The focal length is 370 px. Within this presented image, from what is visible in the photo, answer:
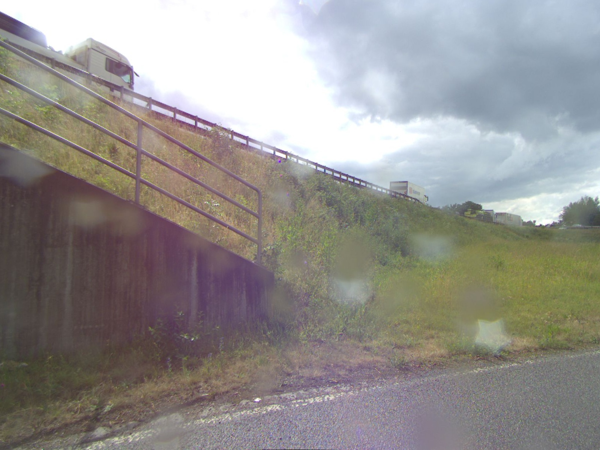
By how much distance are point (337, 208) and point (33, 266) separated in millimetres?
13561

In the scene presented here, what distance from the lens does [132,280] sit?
4.99m

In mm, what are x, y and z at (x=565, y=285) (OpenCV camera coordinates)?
(7295, 1587, 10201)

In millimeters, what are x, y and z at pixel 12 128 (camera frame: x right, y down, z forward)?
(-4684, -1512, 5986)

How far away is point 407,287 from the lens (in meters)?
9.84

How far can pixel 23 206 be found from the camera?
175 inches

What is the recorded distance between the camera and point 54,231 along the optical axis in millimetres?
4599

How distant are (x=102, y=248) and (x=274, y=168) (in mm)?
13710

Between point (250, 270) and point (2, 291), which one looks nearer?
point (2, 291)

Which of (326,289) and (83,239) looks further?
(326,289)

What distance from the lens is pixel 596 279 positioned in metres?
11.7

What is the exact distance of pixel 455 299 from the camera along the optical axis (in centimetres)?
838

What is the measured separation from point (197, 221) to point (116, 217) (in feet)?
7.12

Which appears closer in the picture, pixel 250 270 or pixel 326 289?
pixel 250 270

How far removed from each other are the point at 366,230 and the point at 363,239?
3164 millimetres

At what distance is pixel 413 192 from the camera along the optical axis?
171 ft

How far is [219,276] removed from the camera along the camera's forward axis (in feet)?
18.0

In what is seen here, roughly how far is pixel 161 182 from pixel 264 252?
279cm

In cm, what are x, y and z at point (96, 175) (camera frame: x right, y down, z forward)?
(-354, -83, 639)

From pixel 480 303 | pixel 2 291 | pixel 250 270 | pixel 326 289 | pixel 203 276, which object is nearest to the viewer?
pixel 2 291

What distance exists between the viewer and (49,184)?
181 inches

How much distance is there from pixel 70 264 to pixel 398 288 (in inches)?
286

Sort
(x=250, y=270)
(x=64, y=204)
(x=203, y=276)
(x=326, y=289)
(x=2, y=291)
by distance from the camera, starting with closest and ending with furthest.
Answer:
(x=2, y=291) → (x=64, y=204) → (x=203, y=276) → (x=250, y=270) → (x=326, y=289)
